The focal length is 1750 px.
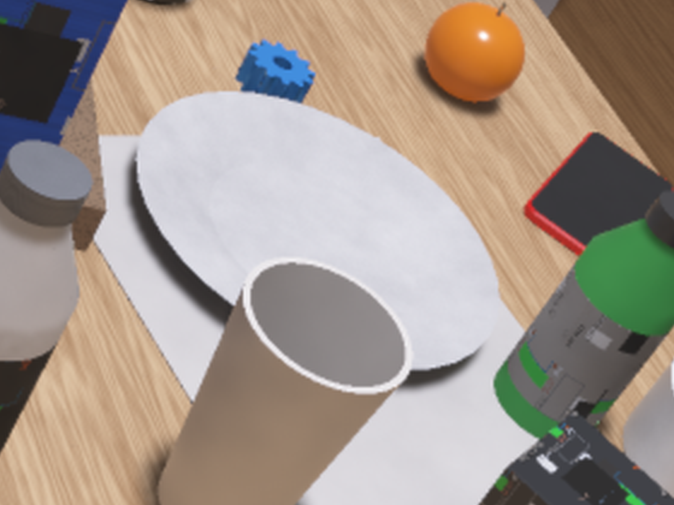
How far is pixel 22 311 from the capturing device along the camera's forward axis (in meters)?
0.61

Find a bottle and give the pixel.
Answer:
[605,318]

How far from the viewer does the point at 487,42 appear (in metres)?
1.09

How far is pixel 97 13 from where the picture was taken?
0.65m

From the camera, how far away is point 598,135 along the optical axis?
3.811ft

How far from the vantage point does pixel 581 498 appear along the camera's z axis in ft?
2.46

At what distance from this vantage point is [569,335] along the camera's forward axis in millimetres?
862
